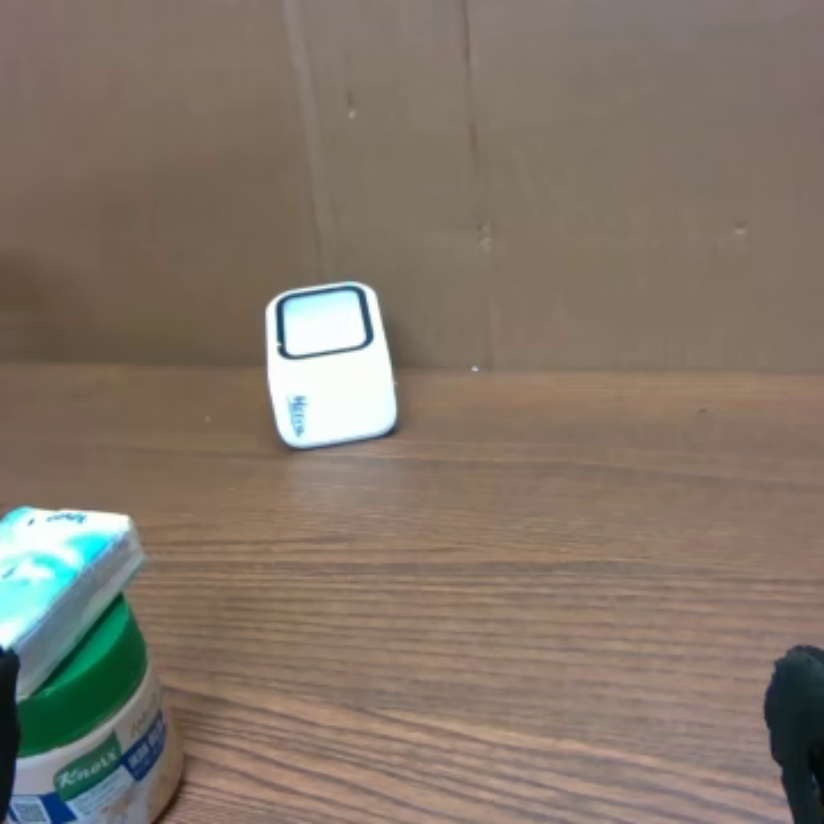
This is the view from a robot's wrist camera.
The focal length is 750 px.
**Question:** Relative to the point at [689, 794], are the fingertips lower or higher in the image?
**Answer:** Higher

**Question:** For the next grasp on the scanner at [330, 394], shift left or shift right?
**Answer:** Left

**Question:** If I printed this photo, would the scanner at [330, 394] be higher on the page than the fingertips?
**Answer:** Yes

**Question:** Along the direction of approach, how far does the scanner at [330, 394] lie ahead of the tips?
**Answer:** About 42.0 centimetres

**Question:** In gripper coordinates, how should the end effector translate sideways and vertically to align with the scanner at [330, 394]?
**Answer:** 6.3 centimetres to the left, 14.2 centimetres down

